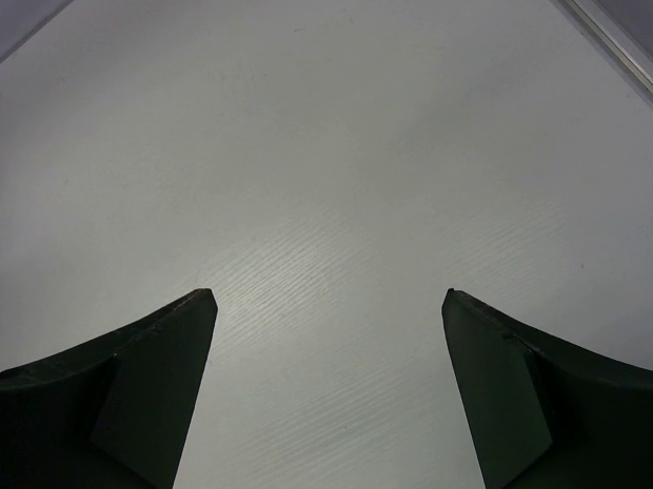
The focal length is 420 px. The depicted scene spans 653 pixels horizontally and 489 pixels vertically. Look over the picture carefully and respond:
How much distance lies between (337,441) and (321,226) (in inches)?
6.70

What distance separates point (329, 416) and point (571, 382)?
282 millimetres

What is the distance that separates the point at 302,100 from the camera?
374 millimetres

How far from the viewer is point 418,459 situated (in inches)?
11.82

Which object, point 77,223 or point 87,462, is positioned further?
point 77,223

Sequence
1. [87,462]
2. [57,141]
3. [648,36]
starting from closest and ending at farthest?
[87,462] < [648,36] < [57,141]

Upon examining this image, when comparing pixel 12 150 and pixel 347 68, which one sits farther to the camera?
pixel 12 150

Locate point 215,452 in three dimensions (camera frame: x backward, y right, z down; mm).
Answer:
(-349, -94, 176)

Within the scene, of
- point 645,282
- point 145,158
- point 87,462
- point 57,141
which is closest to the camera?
point 87,462

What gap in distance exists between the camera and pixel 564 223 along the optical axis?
29.4 centimetres

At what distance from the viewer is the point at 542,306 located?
29.0cm

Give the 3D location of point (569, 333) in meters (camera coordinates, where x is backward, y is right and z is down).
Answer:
(-0.283, 0.167, 0.061)

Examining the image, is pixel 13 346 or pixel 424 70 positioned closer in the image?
pixel 424 70

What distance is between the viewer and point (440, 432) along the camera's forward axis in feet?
0.979

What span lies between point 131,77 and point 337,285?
1.067 feet

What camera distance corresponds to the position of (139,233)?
40.8 centimetres

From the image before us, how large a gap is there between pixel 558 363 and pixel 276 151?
0.327 metres

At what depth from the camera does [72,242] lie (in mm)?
433

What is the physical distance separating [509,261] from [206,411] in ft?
0.906

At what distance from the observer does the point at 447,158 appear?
326 mm

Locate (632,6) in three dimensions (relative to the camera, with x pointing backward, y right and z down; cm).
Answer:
(-31.5, 23.5, -18.3)

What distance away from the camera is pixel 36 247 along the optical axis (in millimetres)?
448

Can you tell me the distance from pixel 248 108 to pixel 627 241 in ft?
1.070
